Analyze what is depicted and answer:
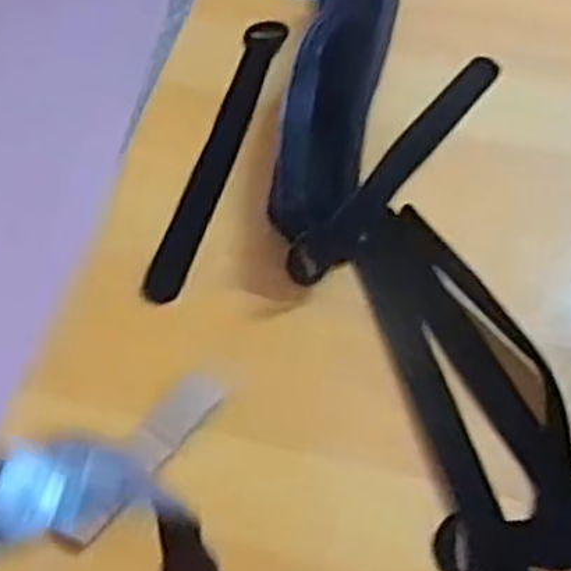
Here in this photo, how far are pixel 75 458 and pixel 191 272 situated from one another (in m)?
0.27

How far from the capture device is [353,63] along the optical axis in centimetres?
50.1

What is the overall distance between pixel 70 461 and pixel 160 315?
257 millimetres

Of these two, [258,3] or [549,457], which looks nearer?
[549,457]

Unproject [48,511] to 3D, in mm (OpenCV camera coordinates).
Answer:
(-48, 46, 195)

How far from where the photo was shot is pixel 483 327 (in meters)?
0.44

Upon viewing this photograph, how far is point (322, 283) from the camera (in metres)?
0.46

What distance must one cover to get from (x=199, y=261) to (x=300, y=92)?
104 mm

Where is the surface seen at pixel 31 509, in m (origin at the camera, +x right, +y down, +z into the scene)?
(-0.051, 0.045, 0.194)

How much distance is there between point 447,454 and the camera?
420mm

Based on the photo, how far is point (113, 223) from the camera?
0.47 meters

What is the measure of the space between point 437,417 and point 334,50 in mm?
206

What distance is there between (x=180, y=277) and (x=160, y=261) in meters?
0.01

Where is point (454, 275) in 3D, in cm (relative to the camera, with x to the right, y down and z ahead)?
(8.4, -0.5, 45.7)

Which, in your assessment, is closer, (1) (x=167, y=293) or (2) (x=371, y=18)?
(1) (x=167, y=293)

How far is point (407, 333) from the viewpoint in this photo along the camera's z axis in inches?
17.76

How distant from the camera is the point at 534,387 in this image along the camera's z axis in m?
0.42

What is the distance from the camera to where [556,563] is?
15.44 inches

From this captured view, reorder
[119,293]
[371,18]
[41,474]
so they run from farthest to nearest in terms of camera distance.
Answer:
[371,18] > [119,293] > [41,474]

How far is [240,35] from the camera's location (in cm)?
54.5

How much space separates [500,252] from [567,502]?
0.490 ft

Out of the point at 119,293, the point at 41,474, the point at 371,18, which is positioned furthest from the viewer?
the point at 371,18

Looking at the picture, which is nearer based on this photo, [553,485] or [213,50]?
[553,485]
